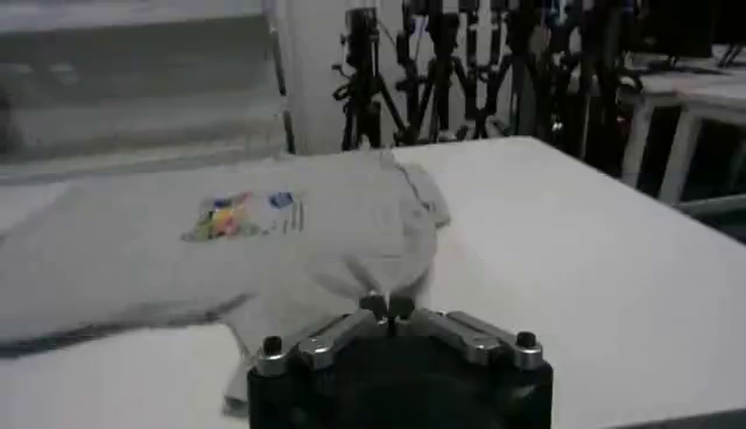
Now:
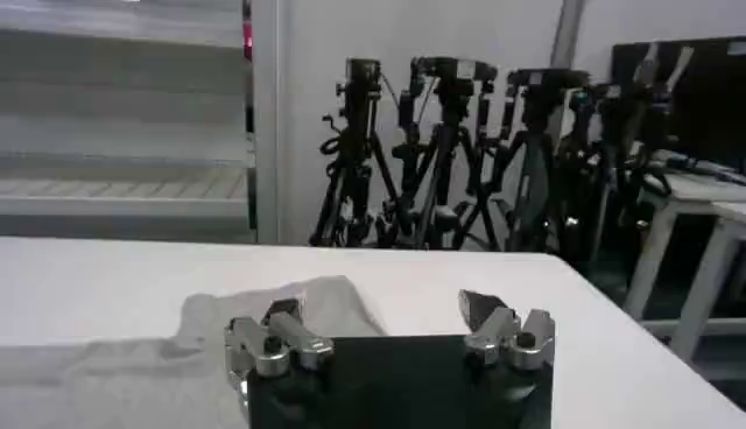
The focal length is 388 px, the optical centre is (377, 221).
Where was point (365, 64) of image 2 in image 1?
[363, 12]
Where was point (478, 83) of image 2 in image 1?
[463, 15]
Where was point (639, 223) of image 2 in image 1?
[618, 119]
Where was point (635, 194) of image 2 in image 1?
[613, 95]
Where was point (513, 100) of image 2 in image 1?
[498, 27]
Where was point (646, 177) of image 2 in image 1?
[621, 79]
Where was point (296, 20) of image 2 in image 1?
out of view
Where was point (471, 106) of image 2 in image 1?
[460, 38]
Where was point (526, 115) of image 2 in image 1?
[509, 39]
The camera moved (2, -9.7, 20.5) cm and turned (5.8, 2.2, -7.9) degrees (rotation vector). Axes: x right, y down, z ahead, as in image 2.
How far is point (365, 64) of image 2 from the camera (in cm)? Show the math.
Same point in image 1: (363, 12)
Lens distortion: small
Corrected for the turn = (363, 12) rotated by (-5.8, -2.2, 7.9) degrees = (374, 59)
Shift in x = 374 - 365 = 9 px, too small to triangulate
Depth ~ 87.5 cm
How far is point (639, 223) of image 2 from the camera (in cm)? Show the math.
Same point in image 1: (618, 119)
Lens distortion: small
Corrected for the turn = (618, 119) rotated by (-5.8, -2.2, 7.9) degrees = (603, 193)
Shift in x = 603 - 639 = -36 px
Pixels from centre = 603 - 377 = 226 px
Depth = (focal length * move right - pixels from centre * move ahead) / shift = (388 * 2 - 226 * 20.5) / (-36) = (776 - 4633) / (-36) = -3857 / (-36) = 107.1 cm
